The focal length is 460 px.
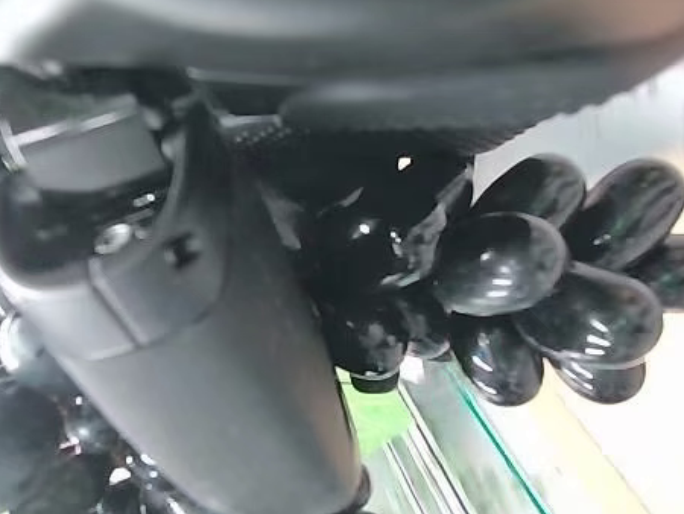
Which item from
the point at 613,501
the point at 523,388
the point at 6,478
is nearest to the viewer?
the point at 6,478

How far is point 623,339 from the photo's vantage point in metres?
0.094

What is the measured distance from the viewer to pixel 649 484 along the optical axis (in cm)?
60.9

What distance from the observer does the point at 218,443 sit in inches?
2.64

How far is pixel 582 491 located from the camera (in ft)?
2.015

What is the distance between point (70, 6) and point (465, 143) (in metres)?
0.067

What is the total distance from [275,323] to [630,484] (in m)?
0.734

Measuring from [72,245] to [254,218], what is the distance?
0.076 ft

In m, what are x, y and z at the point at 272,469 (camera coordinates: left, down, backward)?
(0.012, 0.035, -0.073)

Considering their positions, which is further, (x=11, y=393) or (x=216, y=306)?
(x=11, y=393)

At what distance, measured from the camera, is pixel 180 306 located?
0.178 feet

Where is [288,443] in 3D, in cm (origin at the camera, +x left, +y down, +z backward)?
(0.9, 3.1, -7.3)

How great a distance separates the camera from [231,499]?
0.074 m

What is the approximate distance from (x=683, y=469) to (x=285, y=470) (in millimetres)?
744

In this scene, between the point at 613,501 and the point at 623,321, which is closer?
the point at 623,321

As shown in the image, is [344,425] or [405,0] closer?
[405,0]

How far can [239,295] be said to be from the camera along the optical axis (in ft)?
0.195

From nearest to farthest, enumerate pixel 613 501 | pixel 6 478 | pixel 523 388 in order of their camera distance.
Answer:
1. pixel 6 478
2. pixel 523 388
3. pixel 613 501

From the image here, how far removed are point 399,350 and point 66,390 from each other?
0.229ft

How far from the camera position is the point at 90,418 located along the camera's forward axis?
0.088 m

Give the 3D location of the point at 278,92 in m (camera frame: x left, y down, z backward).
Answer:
(0.008, -0.019, -0.055)

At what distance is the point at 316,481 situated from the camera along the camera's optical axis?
0.265ft

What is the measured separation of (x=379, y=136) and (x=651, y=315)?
0.215ft
